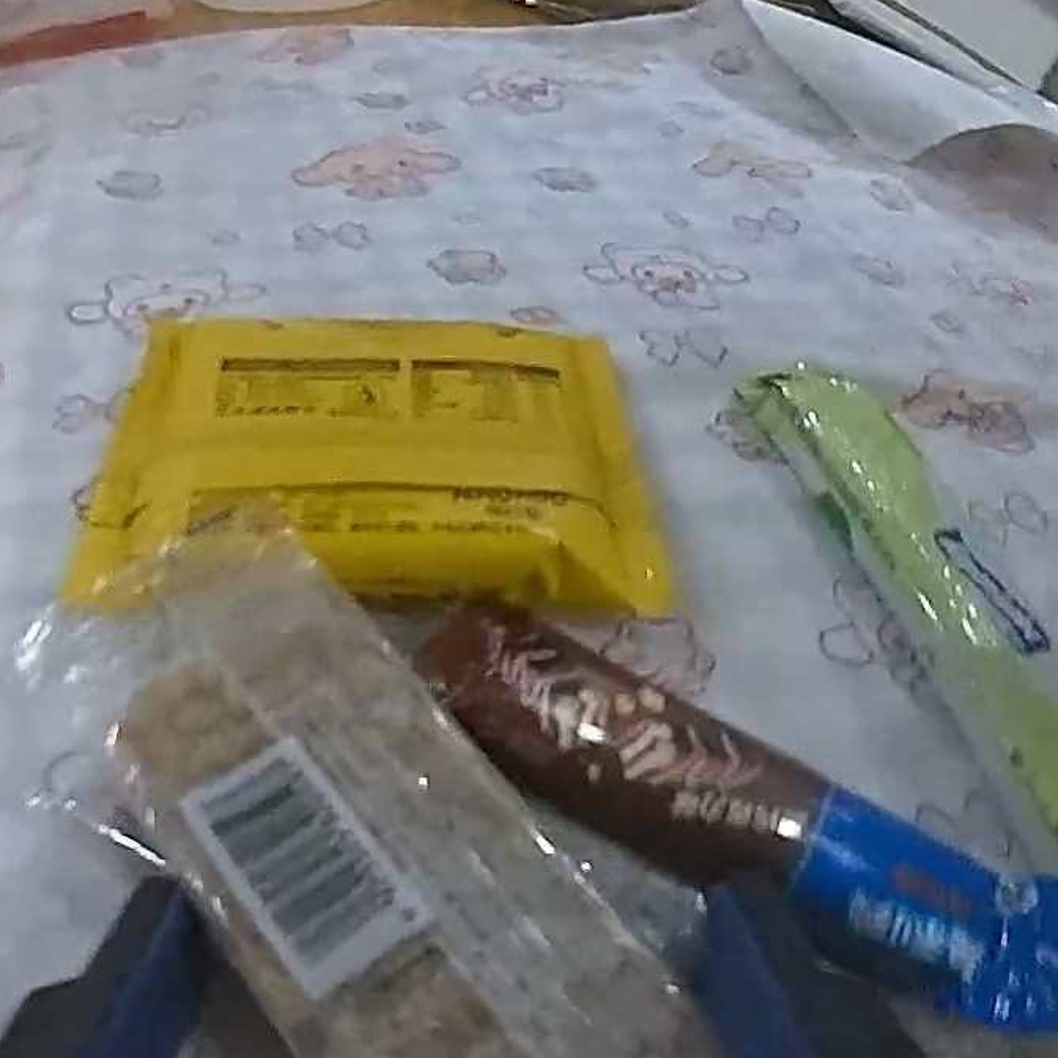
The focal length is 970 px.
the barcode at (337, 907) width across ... 1.7 cm.
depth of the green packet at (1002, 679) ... 15.1 cm.
